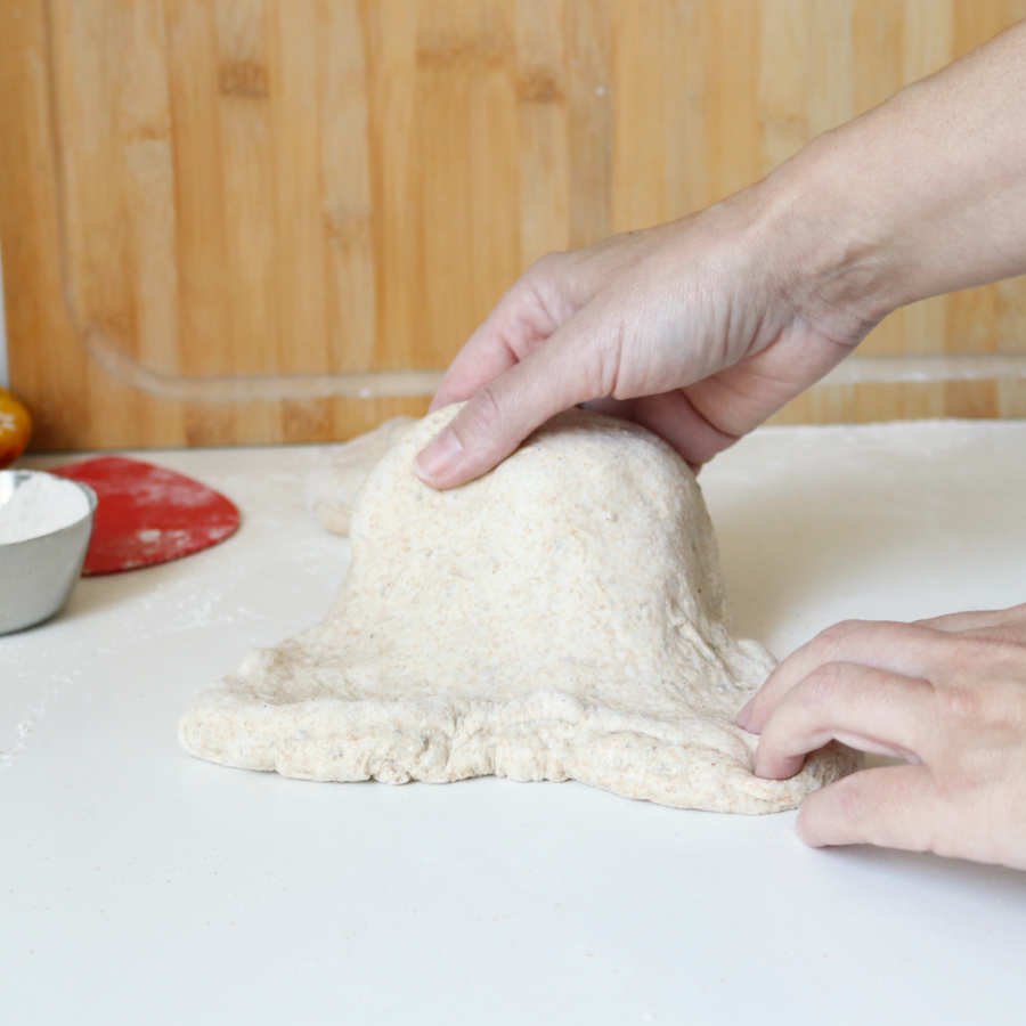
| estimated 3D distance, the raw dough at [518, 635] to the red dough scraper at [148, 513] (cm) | 27.1 |
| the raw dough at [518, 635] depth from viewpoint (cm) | 72.0 |
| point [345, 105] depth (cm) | 103.9 |
